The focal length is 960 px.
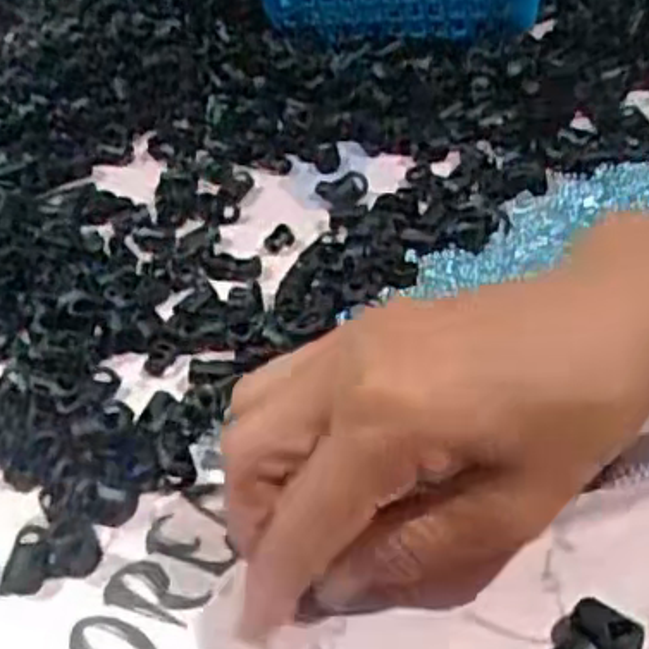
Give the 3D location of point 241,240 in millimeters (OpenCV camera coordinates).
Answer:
(-40, -41, 464)

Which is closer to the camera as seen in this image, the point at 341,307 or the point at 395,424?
the point at 395,424

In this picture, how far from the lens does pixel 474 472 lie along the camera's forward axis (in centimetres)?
26.0

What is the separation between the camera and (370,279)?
1.324 feet

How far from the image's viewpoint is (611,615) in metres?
0.275

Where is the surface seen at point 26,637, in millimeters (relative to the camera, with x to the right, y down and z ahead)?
(-93, 97, 315)

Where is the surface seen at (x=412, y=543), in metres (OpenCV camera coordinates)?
(0.025, 0.061, 0.273)

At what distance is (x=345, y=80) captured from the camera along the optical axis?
537mm

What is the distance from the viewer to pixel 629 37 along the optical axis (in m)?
0.518

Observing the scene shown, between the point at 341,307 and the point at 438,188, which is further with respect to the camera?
the point at 438,188

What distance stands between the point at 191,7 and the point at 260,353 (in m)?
0.313

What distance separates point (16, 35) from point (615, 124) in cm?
44.2

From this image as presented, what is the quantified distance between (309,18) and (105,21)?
5.00 inches

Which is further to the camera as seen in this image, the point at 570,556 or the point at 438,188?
the point at 438,188

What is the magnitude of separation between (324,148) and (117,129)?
129mm

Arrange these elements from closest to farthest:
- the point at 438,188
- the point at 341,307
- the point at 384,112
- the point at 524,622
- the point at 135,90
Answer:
the point at 524,622, the point at 341,307, the point at 438,188, the point at 384,112, the point at 135,90

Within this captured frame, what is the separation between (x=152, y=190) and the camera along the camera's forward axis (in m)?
0.504

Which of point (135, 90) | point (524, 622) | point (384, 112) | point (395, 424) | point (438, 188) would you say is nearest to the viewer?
point (395, 424)

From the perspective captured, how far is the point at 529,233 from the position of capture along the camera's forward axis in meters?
0.411

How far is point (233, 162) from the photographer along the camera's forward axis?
0.511 m

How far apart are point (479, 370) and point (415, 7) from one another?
1.206ft

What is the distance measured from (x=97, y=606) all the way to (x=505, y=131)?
305 mm

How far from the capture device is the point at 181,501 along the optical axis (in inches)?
13.68
